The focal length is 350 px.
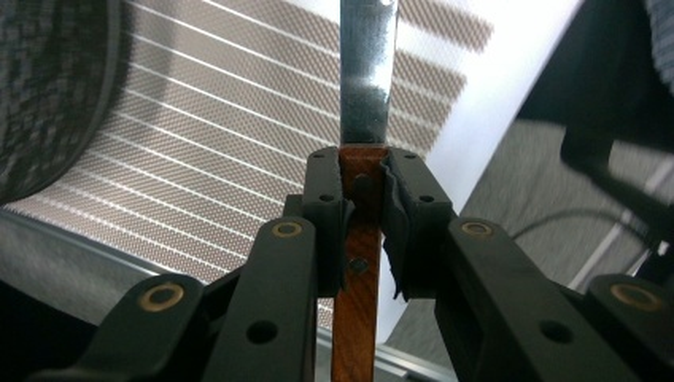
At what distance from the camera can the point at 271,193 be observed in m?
0.18

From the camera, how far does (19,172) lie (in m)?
0.16

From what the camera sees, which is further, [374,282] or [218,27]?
[218,27]

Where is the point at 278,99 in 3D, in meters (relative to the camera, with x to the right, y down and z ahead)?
(-0.027, -0.043, 0.162)

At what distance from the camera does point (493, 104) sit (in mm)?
157

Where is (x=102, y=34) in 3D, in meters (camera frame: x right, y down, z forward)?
(-0.096, -0.064, 0.140)

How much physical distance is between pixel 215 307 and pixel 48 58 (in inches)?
6.01

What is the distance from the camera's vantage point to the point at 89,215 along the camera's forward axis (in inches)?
7.45

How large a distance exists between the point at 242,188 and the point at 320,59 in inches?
2.95

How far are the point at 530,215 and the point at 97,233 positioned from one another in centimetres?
70.0

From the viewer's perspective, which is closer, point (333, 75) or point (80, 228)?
point (333, 75)

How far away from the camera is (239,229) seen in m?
0.19

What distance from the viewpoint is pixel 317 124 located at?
0.17 metres

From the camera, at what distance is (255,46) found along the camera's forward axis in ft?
0.51

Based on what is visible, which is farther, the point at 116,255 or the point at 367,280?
the point at 116,255

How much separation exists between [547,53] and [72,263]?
27.2 cm

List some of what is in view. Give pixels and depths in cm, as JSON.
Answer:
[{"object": "knife", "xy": [366, 159], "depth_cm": 10.0}]

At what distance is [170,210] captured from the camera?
0.18 m
